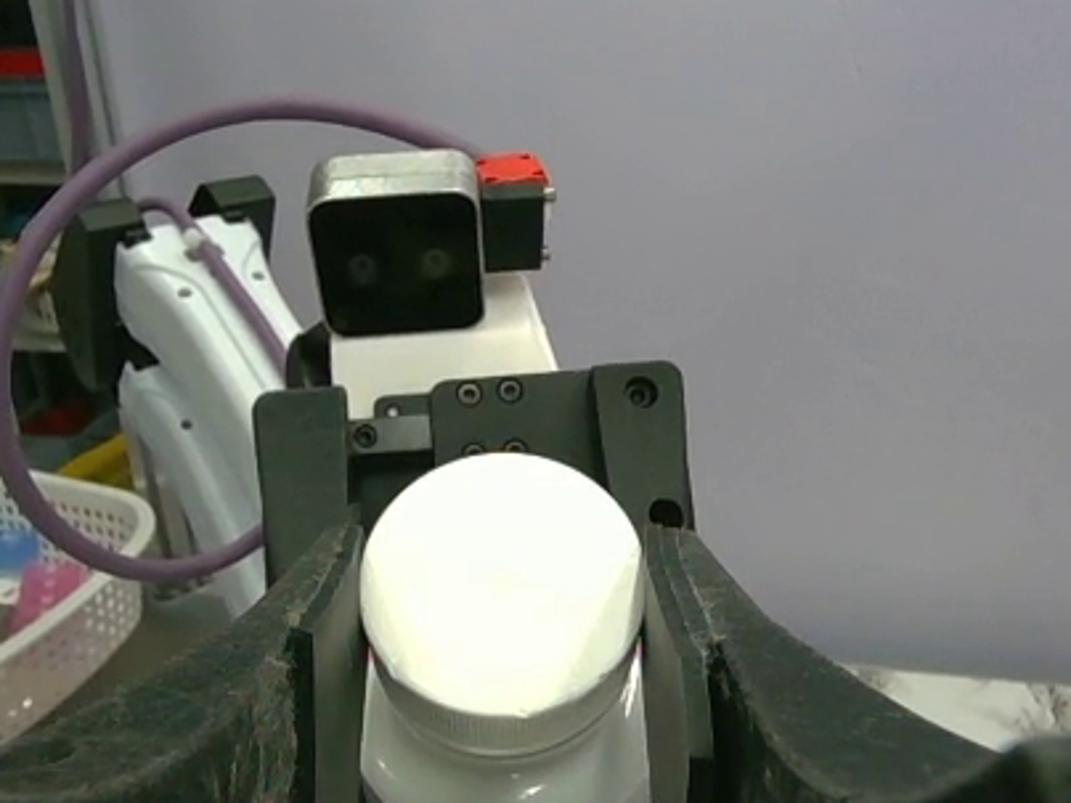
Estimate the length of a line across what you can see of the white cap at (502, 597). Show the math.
Physical span ~ 4.0 cm
Endpoints: (502, 454), (502, 751)
Apparent span = 751 - 454 = 297 px
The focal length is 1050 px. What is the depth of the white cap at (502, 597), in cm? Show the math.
Distance from the camera = focal length * physical span / apparent span = 1050 * 4.0 / 297 = 14.1 cm
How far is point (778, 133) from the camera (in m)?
0.620
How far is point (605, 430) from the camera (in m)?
0.240
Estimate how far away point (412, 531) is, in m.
0.141
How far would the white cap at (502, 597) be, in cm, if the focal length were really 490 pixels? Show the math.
Distance from the camera = focal length * physical span / apparent span = 490 * 4.0 / 297 = 6.6 cm
